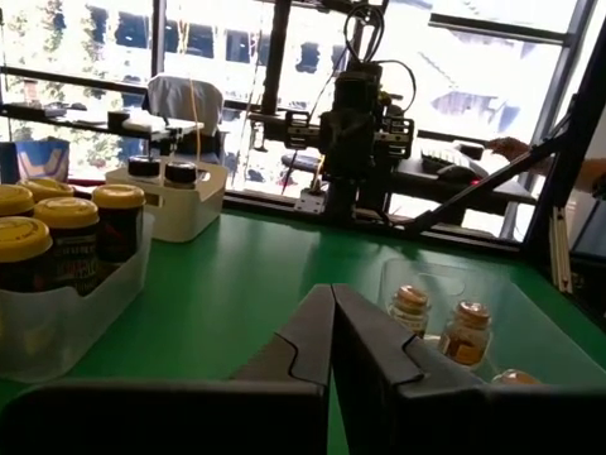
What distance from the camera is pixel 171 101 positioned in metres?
2.97

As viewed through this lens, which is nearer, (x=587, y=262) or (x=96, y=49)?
(x=587, y=262)

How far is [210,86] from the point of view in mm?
3004

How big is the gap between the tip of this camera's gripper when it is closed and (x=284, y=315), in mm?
349

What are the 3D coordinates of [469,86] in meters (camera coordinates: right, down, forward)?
(1.261, -1.071, 3.144)

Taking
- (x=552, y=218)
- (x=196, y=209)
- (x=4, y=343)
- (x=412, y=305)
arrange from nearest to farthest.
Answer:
(x=4, y=343) → (x=412, y=305) → (x=196, y=209) → (x=552, y=218)

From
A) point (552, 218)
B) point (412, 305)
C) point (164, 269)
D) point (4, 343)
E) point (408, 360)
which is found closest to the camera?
point (408, 360)

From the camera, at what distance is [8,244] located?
0.26 metres

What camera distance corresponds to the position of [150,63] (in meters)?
3.15

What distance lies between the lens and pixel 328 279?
0.55 meters

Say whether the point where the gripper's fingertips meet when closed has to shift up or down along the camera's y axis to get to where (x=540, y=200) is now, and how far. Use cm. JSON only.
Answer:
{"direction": "up", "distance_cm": 6.7}

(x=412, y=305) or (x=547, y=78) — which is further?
(x=547, y=78)

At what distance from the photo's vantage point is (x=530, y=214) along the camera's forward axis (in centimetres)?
74.0

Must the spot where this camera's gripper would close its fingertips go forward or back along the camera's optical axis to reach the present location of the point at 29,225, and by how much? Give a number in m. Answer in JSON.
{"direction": "forward", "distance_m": 0.175}

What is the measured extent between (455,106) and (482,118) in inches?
9.33

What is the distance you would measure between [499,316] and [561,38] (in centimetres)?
342.7

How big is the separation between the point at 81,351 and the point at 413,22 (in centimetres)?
331.9

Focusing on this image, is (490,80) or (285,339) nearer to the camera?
(285,339)

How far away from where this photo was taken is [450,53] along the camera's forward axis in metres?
3.08

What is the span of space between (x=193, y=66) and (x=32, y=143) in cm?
128.2

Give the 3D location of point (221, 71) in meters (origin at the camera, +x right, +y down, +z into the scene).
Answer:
(-0.639, -1.216, 3.177)

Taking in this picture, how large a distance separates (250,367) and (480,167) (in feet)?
4.13

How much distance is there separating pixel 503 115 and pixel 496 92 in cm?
18.2

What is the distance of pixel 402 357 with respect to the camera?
0.216 feet

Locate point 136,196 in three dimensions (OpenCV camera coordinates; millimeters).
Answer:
(-164, -30, 399)

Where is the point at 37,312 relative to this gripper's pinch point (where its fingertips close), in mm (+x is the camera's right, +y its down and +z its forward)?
(-189, 38, 162)

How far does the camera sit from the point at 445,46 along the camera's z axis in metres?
3.07
